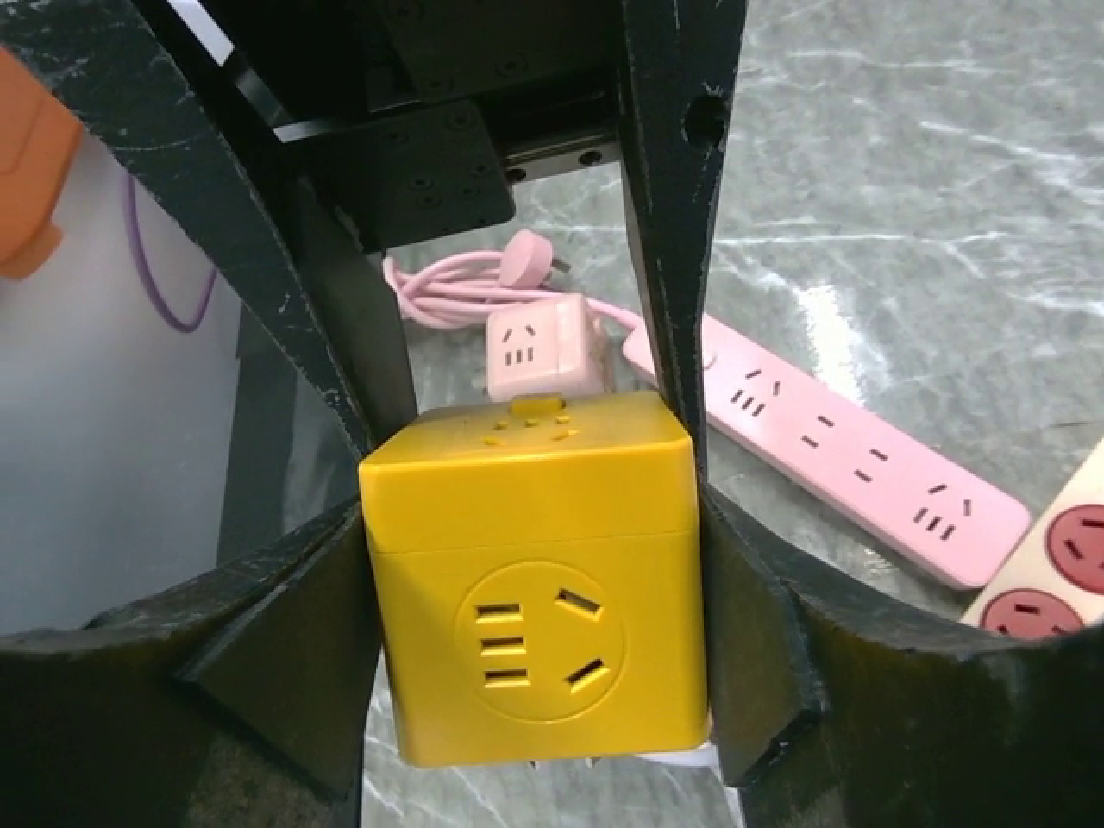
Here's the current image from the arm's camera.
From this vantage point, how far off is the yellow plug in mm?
115
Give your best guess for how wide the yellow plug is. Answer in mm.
56
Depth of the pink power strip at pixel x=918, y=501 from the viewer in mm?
300
